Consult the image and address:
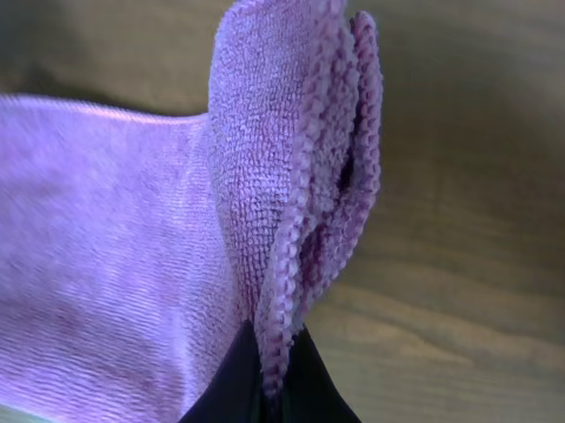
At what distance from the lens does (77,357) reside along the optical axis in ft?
0.587

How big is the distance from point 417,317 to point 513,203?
94mm

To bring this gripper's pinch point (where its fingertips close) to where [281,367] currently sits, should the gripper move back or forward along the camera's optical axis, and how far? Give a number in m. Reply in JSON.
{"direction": "back", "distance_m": 0.024}

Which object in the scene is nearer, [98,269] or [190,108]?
[98,269]

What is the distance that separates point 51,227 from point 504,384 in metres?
0.268

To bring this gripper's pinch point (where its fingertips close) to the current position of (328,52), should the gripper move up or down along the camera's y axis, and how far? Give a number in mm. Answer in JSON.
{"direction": "up", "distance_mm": 74}

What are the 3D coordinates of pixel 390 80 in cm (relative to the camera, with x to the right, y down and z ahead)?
(6.9, -8.4, 24.6)

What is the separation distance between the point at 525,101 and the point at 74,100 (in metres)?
0.286

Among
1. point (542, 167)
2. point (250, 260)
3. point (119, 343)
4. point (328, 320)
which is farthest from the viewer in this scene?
point (542, 167)

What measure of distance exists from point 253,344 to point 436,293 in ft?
0.588

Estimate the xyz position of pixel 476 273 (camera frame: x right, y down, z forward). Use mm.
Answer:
(115, 37, 230)

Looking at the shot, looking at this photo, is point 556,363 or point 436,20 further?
point 436,20

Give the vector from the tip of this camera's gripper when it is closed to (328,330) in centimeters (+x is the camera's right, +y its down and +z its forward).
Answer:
(3.0, 3.3, 12.3)

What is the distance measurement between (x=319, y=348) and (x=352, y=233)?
0.138 m

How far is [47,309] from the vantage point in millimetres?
187

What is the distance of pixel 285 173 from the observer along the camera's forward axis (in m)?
0.095

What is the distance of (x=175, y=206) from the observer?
20.2cm

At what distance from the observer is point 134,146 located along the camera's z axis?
210 millimetres

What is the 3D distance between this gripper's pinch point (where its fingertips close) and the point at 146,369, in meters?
0.116

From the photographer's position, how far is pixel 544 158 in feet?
0.806

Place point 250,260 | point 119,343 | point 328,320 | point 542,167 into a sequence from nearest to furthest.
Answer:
point 250,260
point 119,343
point 328,320
point 542,167

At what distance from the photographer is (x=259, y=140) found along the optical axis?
0.100 meters

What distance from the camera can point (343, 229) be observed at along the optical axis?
0.320 feet

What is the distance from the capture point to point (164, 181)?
0.206 metres

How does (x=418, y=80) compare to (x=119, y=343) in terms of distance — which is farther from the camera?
(x=418, y=80)

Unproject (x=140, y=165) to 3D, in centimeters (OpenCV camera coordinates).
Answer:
(-7.8, -2.6, 20.8)

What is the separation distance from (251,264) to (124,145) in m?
0.147
